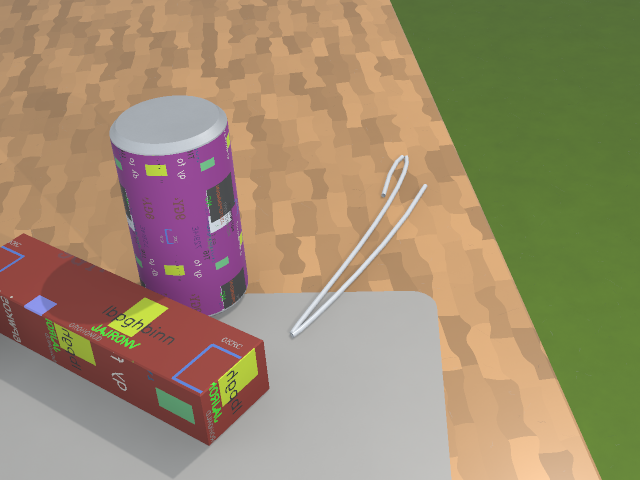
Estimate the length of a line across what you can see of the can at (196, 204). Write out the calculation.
Physical size ≈ 6.4 cm
Edges: (126, 215), (237, 199)
Apparent size = √((237 - 126)² + (215 - 199)²) = 112 px
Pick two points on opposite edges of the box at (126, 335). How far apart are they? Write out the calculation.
Physical size ≈ 6.1 cm
Edges: (103, 388), (147, 289)
Apparent size = √((147 - 103)² + (388 - 289)²) = 108 px
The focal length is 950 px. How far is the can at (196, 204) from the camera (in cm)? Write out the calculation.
Distance = focal length × physical size / apparent size = 950 × 6.4 / 112 = 54.3 cm
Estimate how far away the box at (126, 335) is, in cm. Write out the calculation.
Distance = focal length × physical size / apparent size = 950 × 6.1 / 108 = 53.7 cm
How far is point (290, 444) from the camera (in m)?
0.49
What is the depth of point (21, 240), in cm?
59.3
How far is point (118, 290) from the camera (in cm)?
54.4
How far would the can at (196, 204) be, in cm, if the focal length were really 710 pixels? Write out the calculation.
Distance = focal length × physical size / apparent size = 710 × 6.4 / 112 = 40.6 cm
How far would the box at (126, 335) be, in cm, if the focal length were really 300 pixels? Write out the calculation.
Distance = focal length × physical size / apparent size = 300 × 6.1 / 108 = 16.9 cm
